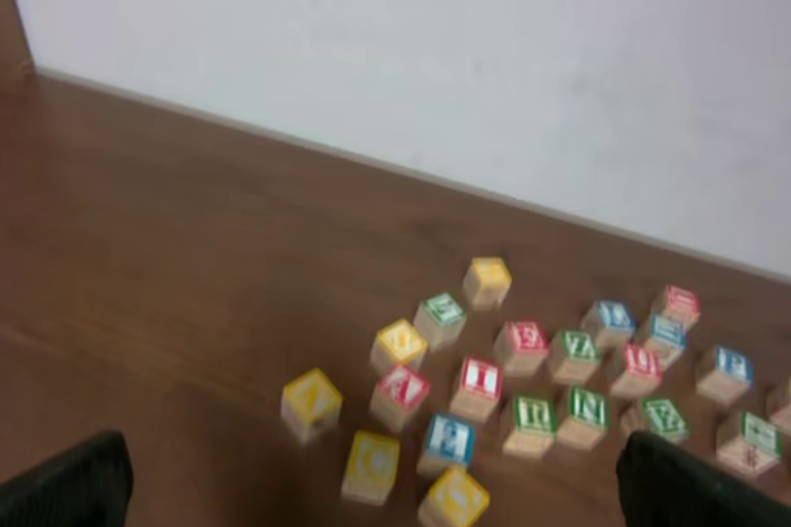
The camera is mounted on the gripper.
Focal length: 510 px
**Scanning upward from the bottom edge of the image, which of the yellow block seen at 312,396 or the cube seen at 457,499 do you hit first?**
The cube

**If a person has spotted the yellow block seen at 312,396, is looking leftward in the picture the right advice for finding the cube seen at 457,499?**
No

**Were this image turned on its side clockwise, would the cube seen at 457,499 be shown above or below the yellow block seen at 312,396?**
Below

